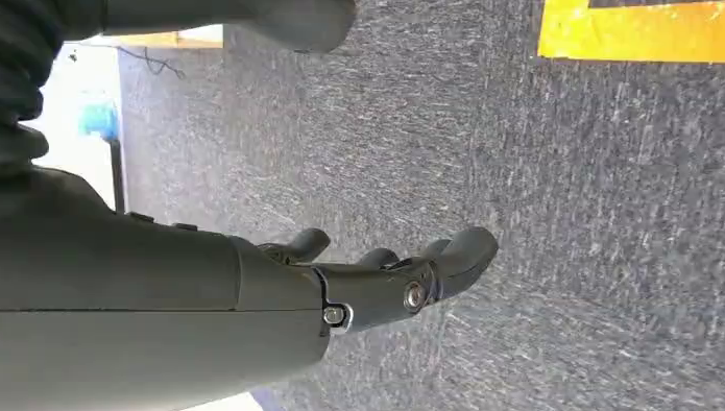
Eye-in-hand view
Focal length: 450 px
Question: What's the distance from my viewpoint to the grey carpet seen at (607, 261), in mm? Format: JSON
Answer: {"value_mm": 570}

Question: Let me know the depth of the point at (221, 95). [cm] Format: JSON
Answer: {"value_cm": 147.3}

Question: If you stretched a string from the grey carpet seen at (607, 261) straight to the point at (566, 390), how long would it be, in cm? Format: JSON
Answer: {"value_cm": 20.9}

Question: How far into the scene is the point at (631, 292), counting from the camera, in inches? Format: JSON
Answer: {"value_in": 21.8}

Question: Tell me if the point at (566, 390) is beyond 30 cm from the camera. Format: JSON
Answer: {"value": true}

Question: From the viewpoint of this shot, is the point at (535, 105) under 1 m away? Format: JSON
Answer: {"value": true}

